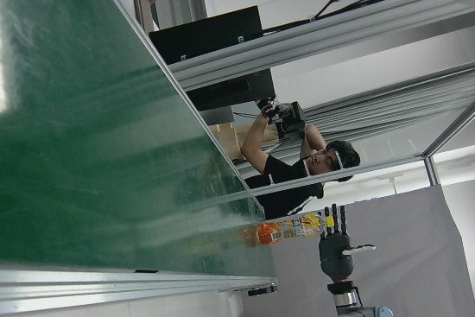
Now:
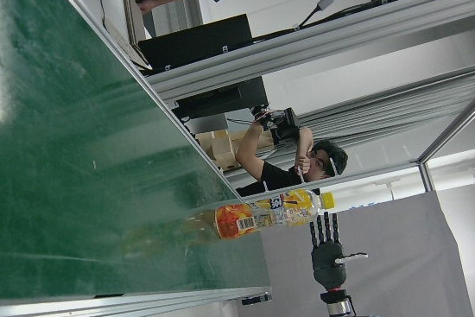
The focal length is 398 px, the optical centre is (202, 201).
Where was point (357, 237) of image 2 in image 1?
[362, 230]
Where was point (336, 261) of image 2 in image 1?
[343, 252]
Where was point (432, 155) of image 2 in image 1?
[437, 149]
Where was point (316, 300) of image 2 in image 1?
[322, 291]
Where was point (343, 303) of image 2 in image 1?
[349, 294]
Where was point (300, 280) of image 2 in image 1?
[306, 272]
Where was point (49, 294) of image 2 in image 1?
[97, 267]
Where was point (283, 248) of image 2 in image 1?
[289, 240]
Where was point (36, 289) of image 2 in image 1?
[87, 261]
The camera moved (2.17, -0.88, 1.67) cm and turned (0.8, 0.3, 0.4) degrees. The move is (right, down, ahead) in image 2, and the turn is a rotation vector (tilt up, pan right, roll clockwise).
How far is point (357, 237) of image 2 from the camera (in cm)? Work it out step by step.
Same point in image 1: (362, 230)
Lens distortion: small
With the camera's turn undone = (362, 230) rotated by (-0.8, -0.3, -0.4) degrees = (360, 234)
Shift in x = 360 − 357 = 3 px, too small to triangulate
Depth ≈ 169.0 cm
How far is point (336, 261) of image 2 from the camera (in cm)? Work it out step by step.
Same point in image 1: (343, 252)
Lens distortion: small
With the camera's turn undone = (343, 252) rotated by (-0.8, -0.3, -0.4) degrees = (341, 257)
Shift in x = 341 − 336 = 5 px, too small to triangulate
Depth ≈ 135.9 cm
